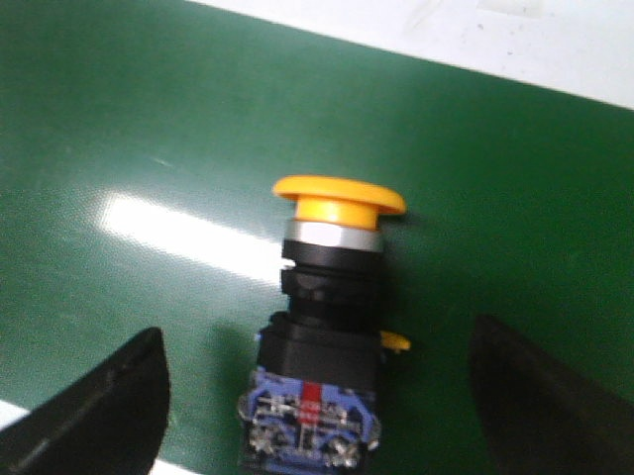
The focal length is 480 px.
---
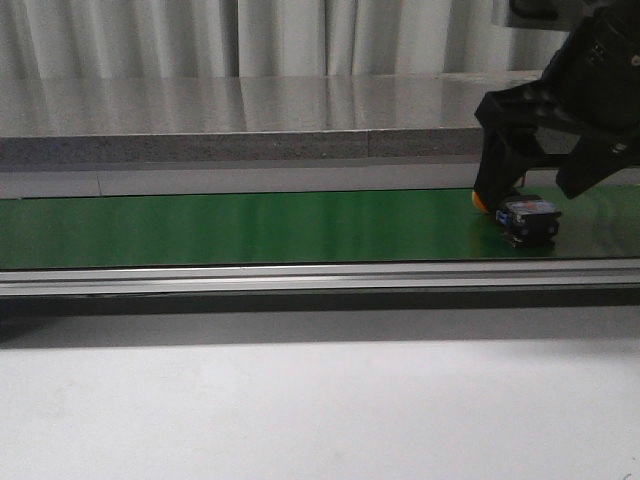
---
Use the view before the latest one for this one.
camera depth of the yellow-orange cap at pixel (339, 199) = 0.127 m.
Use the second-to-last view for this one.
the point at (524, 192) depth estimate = 0.156 m.
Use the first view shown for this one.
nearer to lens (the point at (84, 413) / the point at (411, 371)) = The point at (84, 413).
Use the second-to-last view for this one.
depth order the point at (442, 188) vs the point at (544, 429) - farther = The point at (442, 188).
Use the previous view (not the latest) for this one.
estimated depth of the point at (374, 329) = 0.154 m.
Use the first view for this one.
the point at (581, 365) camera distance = 0.148 m.
